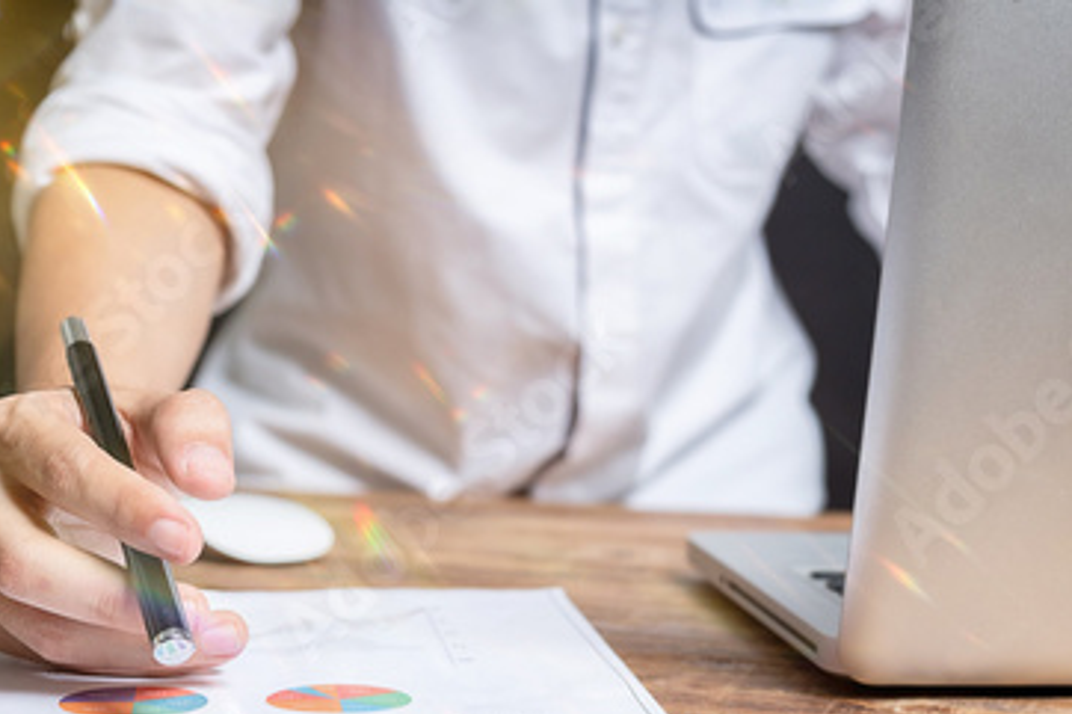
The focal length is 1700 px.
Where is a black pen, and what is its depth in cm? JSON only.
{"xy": [116, 445], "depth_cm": 51.2}
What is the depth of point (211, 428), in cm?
52.0
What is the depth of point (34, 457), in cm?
49.5
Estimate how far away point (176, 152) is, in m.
0.74
